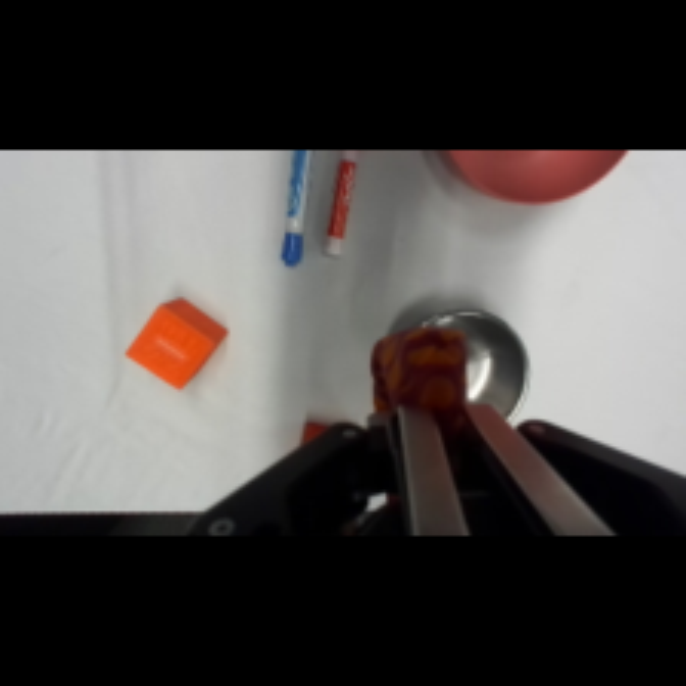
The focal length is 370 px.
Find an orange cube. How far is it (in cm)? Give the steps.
Location: (179, 338)
Opposite edges: (148, 322), (203, 361)
Span in pixels = √((203 − 148)² + (361 − 322)²) = 67 px
Physical span ≈ 5.5 cm
Distance = focal length × physical span ÷ span in pixels = 370 × 5.5 ÷ 67 = 30.4 cm
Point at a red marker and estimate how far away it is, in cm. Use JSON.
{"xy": [347, 166], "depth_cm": 32.9}
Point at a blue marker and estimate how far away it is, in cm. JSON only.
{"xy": [295, 240], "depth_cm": 34.3}
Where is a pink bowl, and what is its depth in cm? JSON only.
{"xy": [531, 176], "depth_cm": 34.2}
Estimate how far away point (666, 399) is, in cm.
42.5
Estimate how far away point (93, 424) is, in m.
0.383
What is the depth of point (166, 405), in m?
0.384
